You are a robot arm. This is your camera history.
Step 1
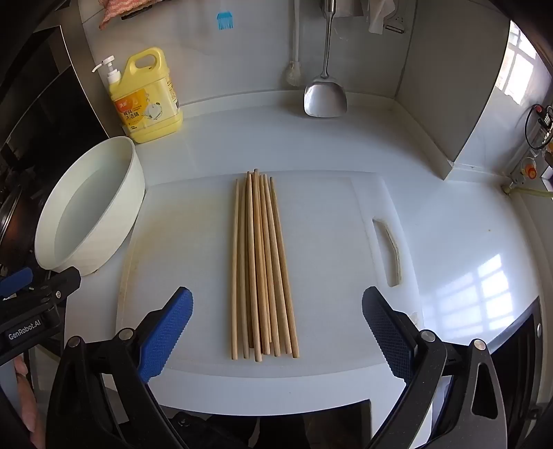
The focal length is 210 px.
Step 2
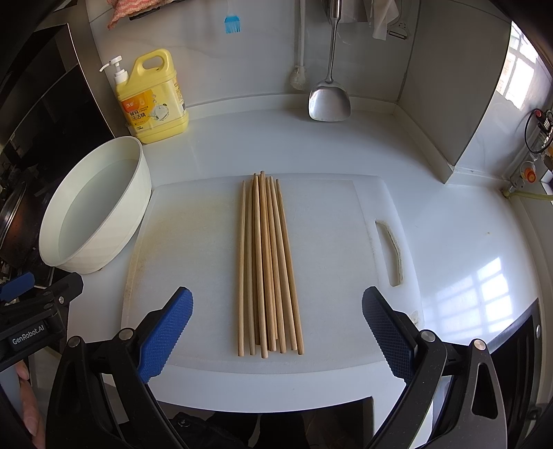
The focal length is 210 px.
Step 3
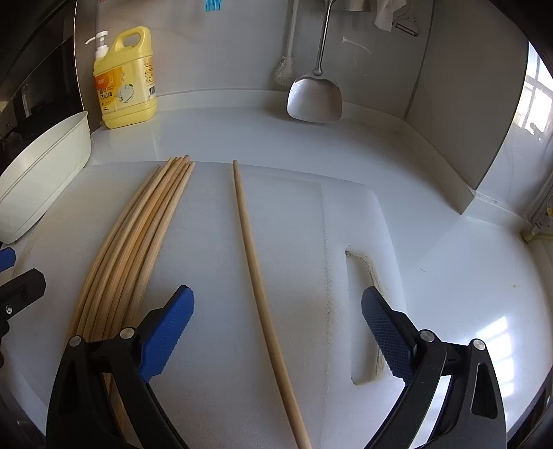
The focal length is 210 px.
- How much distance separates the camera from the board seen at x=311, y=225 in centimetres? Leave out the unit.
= 16.3
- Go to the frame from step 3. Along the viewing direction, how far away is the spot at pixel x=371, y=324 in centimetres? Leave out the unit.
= 9.3
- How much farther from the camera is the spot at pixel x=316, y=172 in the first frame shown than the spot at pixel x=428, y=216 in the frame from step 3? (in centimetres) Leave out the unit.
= 10.1
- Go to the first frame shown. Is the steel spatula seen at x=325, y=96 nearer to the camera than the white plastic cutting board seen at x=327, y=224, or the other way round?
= white plastic cutting board
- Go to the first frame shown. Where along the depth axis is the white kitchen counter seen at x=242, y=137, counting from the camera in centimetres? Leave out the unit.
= 37.4
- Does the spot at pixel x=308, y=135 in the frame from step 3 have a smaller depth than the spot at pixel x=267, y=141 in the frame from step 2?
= Yes.
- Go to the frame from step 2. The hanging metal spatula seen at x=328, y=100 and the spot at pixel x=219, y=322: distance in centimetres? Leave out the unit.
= 44.5
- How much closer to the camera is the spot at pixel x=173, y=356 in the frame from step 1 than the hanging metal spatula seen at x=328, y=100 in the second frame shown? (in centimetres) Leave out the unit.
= 18.0
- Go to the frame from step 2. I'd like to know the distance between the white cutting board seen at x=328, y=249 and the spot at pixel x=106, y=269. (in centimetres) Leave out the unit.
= 34.2
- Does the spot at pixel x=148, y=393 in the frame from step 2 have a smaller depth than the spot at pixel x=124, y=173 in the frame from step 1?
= Yes.
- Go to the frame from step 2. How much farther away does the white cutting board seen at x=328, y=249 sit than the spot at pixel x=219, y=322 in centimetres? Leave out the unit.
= 4.1
